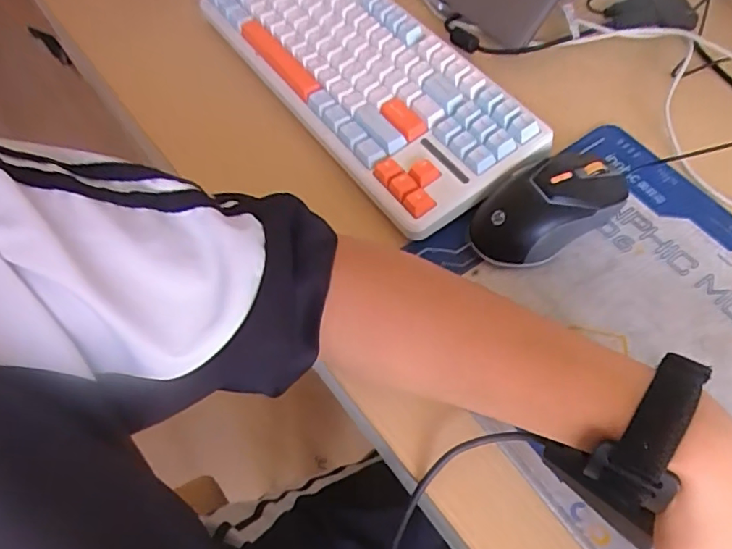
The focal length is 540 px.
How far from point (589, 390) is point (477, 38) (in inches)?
15.19

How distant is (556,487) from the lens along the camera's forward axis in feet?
0.969

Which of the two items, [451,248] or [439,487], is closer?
[439,487]

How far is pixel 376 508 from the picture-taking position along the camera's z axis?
0.503m

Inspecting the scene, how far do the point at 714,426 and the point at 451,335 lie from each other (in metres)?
0.121

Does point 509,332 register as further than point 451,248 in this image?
No

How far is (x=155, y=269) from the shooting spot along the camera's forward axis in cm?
25.8

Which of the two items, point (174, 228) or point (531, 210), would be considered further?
point (531, 210)

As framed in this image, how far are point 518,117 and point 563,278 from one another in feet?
0.410

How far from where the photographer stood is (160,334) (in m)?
0.254

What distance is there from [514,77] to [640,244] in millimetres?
214

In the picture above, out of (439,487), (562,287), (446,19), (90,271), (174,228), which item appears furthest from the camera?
(446,19)

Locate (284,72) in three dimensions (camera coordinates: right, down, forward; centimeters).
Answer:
(-6.6, -17.0, 50.7)

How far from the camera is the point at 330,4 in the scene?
0.540 m

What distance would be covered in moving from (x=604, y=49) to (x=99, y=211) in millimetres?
444

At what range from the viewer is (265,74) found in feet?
1.739

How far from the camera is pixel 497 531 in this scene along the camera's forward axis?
29.4 cm

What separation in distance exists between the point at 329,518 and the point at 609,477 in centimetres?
35.5

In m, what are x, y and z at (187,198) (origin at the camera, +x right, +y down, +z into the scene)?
(-0.084, -0.035, 0.281)

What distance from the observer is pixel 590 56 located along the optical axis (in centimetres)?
50.3

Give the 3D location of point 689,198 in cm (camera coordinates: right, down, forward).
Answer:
(24.6, -5.7, 40.0)

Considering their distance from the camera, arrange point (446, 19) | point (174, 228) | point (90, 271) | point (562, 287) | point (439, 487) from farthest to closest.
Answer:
1. point (446, 19)
2. point (562, 287)
3. point (439, 487)
4. point (174, 228)
5. point (90, 271)

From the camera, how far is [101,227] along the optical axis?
24.8 cm
